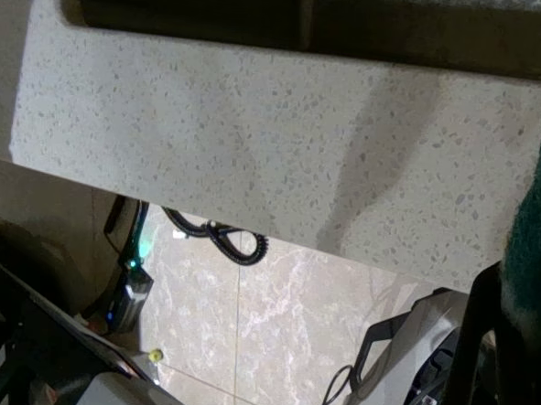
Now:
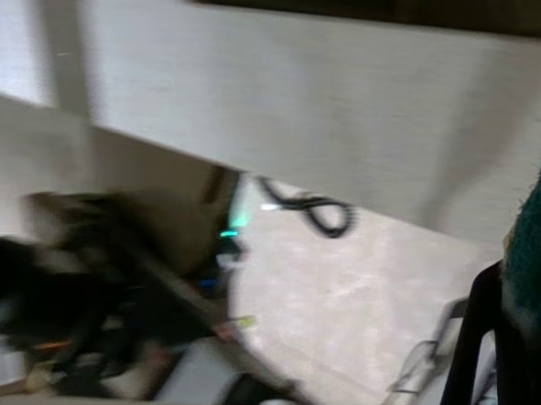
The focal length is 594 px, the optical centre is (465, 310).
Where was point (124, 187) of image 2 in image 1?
[9, 219]
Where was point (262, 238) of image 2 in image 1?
[172, 267]
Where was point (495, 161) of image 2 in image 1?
[392, 184]
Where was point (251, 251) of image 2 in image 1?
[160, 282]
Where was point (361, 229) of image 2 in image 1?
[273, 256]
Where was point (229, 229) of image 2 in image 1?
[136, 258]
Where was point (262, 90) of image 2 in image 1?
[154, 116]
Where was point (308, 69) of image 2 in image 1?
[202, 95]
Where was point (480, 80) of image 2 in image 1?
[373, 107]
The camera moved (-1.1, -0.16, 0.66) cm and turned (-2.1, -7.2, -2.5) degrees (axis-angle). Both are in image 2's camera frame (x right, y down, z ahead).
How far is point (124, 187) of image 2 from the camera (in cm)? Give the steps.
Match in image 1: (9, 219)
Lens distortion: small
Corrected for the turn = (9, 219) rotated by (2.1, 7.2, 2.5) degrees = (120, 188)
Parallax in x = 120 - 124 = -4 px, too small to triangulate
Estimated depth: about 201.8 cm
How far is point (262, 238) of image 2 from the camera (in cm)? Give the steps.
Match in image 1: (172, 267)
Lens distortion: small
Corrected for the turn = (172, 267) rotated by (2.1, 7.2, 2.5) degrees = (261, 237)
Parallax in x = 261 - 262 = -1 px, too small to triangulate
Estimated depth: about 169.2 cm
